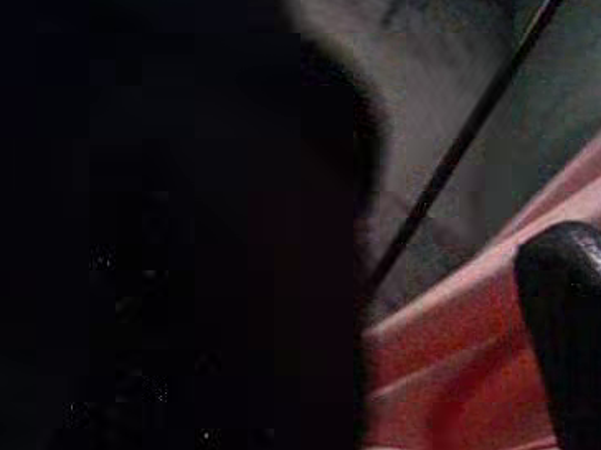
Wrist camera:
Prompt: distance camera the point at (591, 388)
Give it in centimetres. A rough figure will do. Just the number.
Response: 8

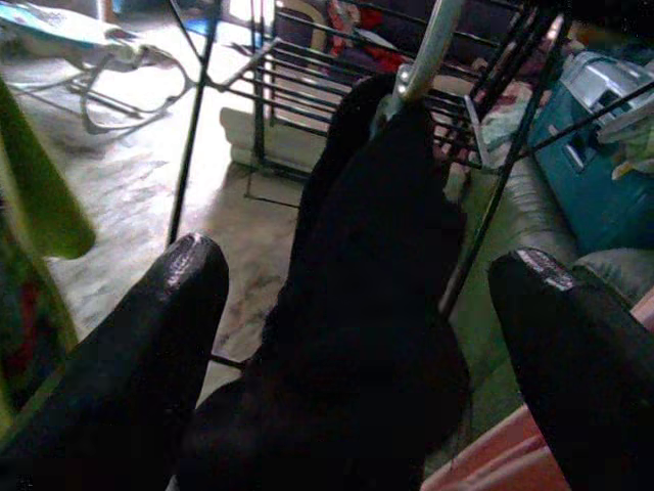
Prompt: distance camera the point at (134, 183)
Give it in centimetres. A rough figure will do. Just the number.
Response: 124

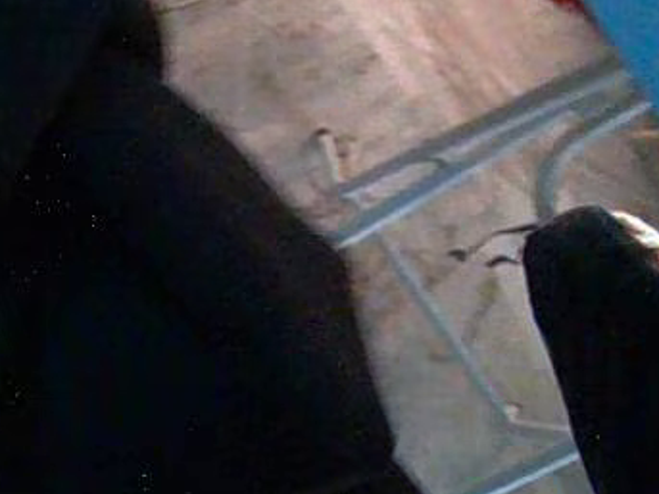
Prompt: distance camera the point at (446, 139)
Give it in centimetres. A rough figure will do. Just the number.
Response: 81

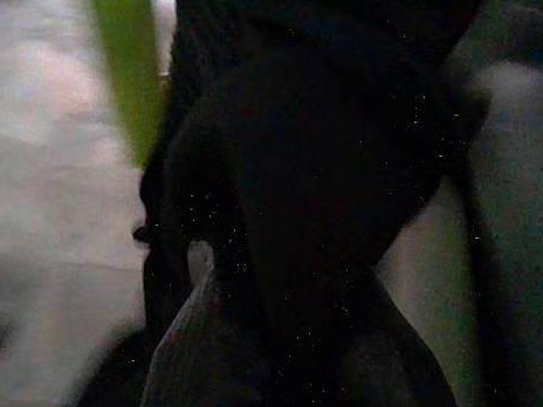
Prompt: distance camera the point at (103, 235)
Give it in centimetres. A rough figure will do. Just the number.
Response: 81

